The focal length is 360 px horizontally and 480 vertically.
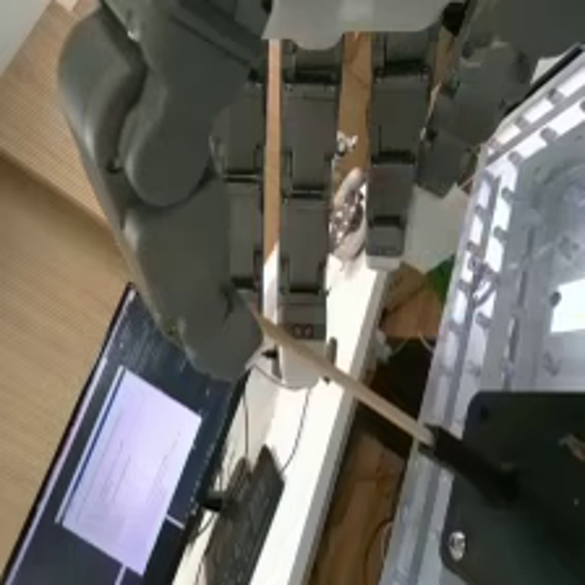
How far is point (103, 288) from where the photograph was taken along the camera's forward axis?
2.433m

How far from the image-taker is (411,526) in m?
0.221

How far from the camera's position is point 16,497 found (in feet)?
6.959

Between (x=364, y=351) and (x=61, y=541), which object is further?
(x=61, y=541)

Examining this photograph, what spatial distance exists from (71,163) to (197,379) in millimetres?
2065

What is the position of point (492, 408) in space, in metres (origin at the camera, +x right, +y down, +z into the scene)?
(0.101, 0.046, 0.183)

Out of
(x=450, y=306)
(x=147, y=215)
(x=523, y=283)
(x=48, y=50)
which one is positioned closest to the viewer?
(x=147, y=215)

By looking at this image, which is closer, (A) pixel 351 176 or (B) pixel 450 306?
(B) pixel 450 306

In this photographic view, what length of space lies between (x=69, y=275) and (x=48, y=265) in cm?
13.1

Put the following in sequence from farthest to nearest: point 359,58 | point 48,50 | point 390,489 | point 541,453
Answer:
point 359,58 > point 48,50 > point 390,489 > point 541,453

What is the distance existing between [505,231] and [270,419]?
2.237 feet

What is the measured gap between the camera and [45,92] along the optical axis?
2.298 metres

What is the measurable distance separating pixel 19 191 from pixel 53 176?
279 millimetres

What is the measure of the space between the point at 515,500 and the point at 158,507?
2.632 feet

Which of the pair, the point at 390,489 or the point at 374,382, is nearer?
the point at 374,382

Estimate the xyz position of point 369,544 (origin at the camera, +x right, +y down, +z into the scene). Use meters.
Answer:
(0.286, 0.746, 1.388)

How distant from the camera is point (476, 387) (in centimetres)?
22.0

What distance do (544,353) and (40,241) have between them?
110.98 inches

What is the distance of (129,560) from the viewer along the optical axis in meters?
0.765

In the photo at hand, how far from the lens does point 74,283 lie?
7.790 ft

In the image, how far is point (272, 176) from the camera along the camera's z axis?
8.552 feet

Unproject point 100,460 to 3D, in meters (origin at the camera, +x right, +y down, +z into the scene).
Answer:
(-0.433, 0.283, 0.785)

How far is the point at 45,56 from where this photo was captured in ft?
7.638
